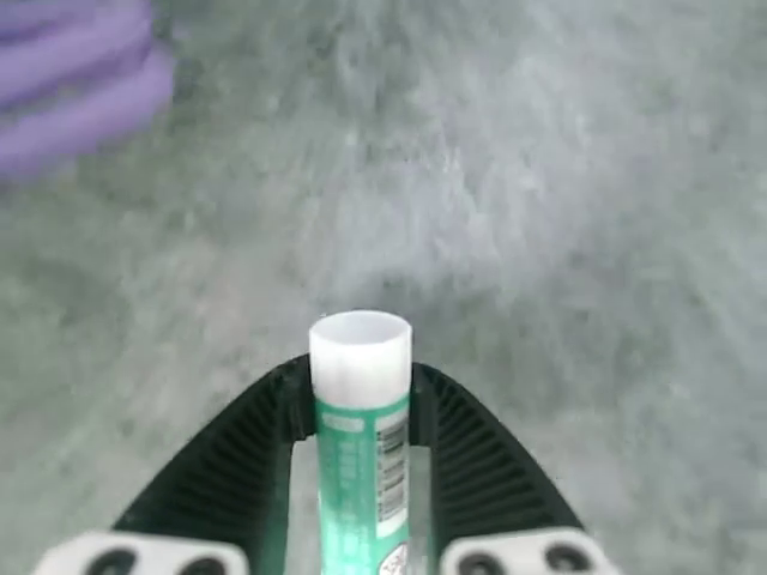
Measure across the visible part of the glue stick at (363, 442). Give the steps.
Actual size ≈ 1.9 cm
Endpoints: (318, 442), (408, 442)
Size in pixels = 408 − 318 = 90 px
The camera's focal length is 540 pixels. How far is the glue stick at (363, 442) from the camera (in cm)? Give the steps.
Depth = focal length × actual size ÷ size in pixels = 540 × 1.9 ÷ 90 = 11.4 cm
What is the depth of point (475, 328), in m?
0.133
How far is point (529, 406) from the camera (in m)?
0.140
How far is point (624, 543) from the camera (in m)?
0.154
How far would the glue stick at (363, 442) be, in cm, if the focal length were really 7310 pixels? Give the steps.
Depth = focal length × actual size ÷ size in pixels = 7310 × 1.9 ÷ 90 = 154.3 cm
